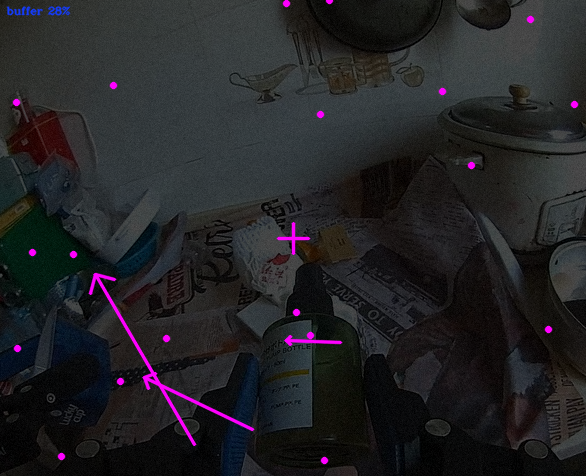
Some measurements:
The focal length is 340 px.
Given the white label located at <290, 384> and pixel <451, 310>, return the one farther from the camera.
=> pixel <451, 310>
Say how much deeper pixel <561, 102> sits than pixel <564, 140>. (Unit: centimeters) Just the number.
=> 21.0
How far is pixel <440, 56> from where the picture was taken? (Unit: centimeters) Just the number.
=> 52.5
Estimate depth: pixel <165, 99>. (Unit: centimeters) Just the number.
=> 61.9
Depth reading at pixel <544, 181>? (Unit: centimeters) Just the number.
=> 32.5
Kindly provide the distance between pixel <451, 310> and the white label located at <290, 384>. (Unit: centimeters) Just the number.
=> 36.3
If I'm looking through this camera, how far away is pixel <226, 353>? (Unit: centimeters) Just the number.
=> 42.9
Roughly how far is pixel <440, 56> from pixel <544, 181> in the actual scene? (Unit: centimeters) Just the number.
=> 33.9
